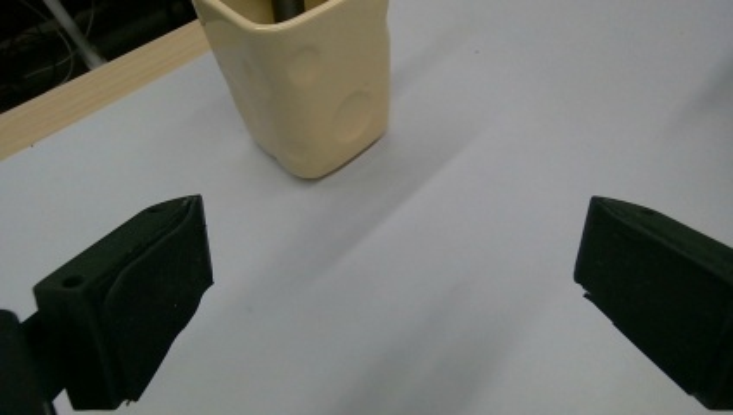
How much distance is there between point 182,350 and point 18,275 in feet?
0.389

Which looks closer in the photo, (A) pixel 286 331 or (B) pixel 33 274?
(A) pixel 286 331

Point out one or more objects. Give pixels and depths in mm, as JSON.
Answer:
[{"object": "cream dimpled ceramic cup", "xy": [303, 78], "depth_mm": 179}]

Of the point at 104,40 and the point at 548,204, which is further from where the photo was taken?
the point at 104,40

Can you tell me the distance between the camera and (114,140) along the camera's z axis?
0.921ft

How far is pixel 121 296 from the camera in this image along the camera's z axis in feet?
0.205

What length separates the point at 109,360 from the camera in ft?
0.201

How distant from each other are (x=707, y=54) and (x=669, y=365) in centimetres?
35.3

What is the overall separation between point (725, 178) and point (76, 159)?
43.8 centimetres

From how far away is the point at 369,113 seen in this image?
0.232 m

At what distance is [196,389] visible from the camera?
180mm

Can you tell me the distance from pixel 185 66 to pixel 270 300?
24.1cm

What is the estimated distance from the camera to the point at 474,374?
0.179m

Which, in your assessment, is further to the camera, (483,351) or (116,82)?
(116,82)

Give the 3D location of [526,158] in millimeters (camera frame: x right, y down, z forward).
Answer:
(107, -33, 251)

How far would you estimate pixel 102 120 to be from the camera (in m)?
0.295

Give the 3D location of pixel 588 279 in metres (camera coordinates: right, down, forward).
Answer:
(0.053, 0.017, 0.089)

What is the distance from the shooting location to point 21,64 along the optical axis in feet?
4.700
